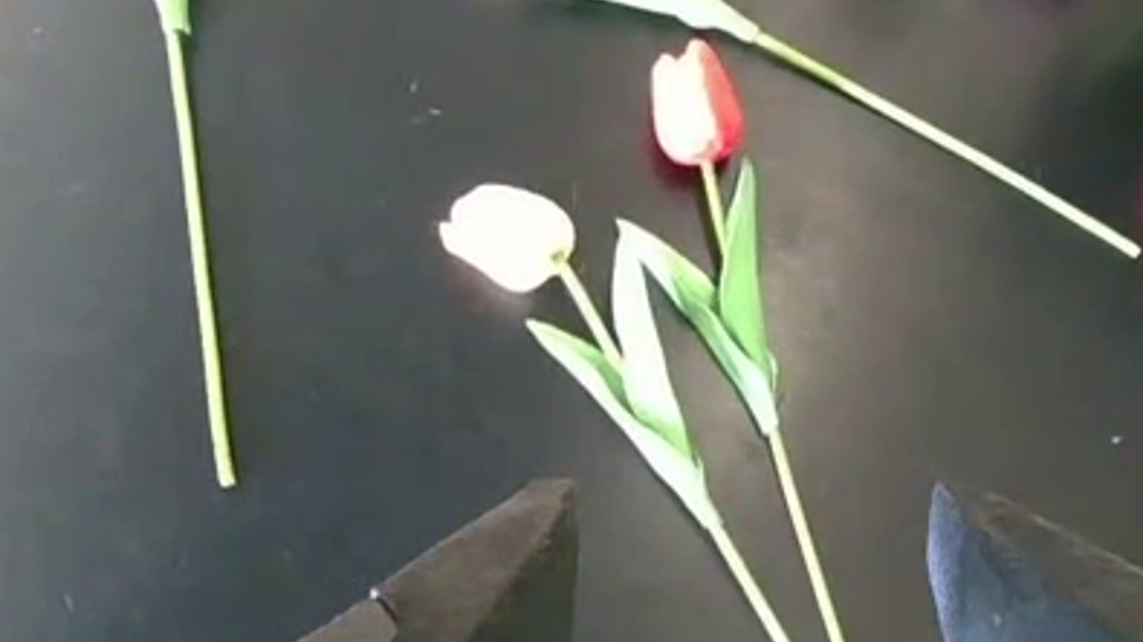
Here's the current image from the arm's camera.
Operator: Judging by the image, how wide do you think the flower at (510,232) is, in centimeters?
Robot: Around 4.7 cm across.
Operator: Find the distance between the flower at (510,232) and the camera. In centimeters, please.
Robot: Roughly 35.4 cm from the viewpoint.
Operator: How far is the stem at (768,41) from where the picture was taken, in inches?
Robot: I'd say 15.9 in.
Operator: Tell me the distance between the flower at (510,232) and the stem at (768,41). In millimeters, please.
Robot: About 144 mm.
